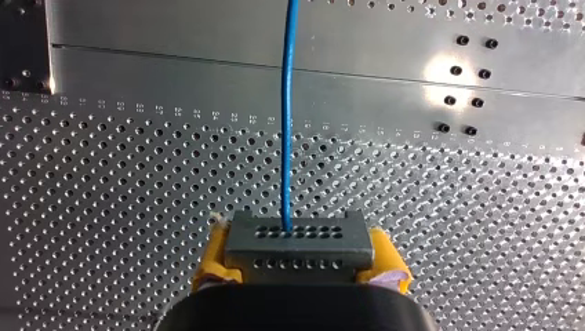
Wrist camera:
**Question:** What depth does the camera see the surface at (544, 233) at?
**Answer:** 492 millimetres

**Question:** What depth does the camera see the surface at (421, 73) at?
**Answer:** 434 millimetres

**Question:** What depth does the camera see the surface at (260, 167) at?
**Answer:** 468 millimetres

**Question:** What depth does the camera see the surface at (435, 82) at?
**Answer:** 437 millimetres

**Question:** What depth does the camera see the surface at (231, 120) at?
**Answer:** 447 millimetres

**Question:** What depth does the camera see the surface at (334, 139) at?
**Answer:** 459 millimetres

